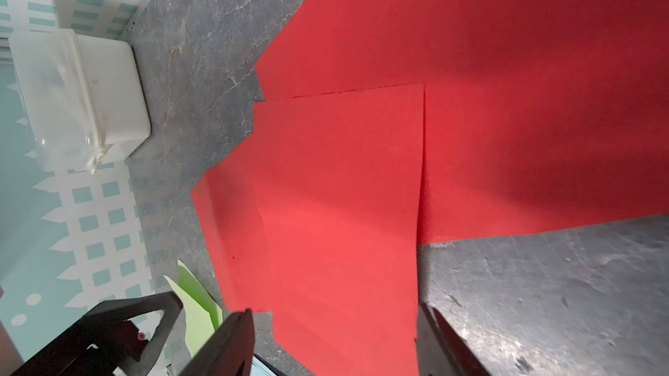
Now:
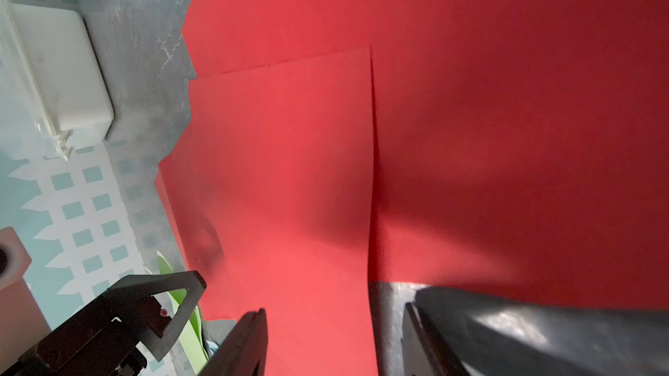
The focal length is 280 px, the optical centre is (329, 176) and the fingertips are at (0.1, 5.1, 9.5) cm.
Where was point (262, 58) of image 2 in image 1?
[332, 87]
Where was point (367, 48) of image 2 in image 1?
[422, 84]
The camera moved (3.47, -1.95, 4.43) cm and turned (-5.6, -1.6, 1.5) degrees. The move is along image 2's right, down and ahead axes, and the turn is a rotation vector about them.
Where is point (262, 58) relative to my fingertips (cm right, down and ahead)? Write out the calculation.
Match in image 1: (332, 87)
Lens distortion: small
Without the rotation = (332, 87) rotated by (5.6, 1.6, -1.5) degrees = (337, 56)
Shift in x = 337 - 262 = 75 px
Pixels from centre = 337 - 329 = 8 px
Depth = (focal length * move right - pixels from centre * move ahead) / shift = (280 * 3.47 - 8 * 4.43) / 75 = (971.6 - 35.44) / 75 = 936.16 / 75 = 12.5 cm
Right of the camera ≈ -3.0 cm
Down from the camera ≈ -4.9 cm
From the fingertips = (right, down, depth) - fingertips = (-3.0, -4.9, 12.5) - (0.1, 5.1, 9.5) = (-3.1, -10.0, 3.0) cm
Between the fingers? no
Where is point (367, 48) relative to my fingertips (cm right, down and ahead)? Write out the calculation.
Match in image 1: (422, 84)
Lens distortion: small
Without the rotation = (422, 84) rotated by (5.6, 1.6, -1.5) degrees = (432, 49)
Shift in x = 432 - 367 = 65 px
Pixels from centre = 432 - 329 = 103 px
Depth = (focal length * move right - pixels from centre * move ahead) / shift = (280 * 3.47 - 103 * 4.43) / 65 = (971.6 - 456.29) / 65 = 515.31 / 65 = 7.9 cm
Right of the camera ≈ 1.1 cm
Down from the camera ≈ -3.4 cm
From the fingertips = (right, down, depth) - fingertips = (1.1, -3.4, 7.9) - (0.1, 5.1, 9.5) = (1.0, -8.5, -1.6) cm
Between the fingers? no
